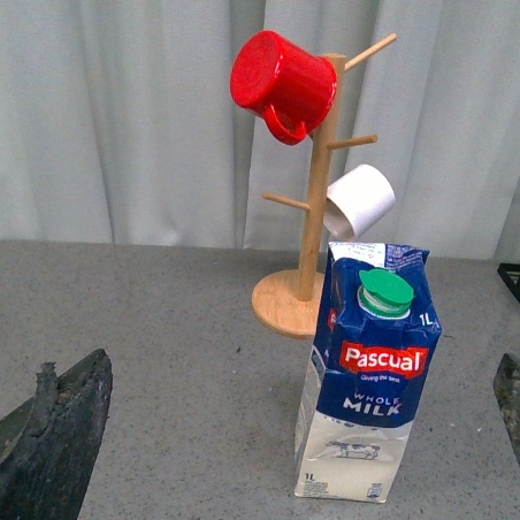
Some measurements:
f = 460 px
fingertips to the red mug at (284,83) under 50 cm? yes
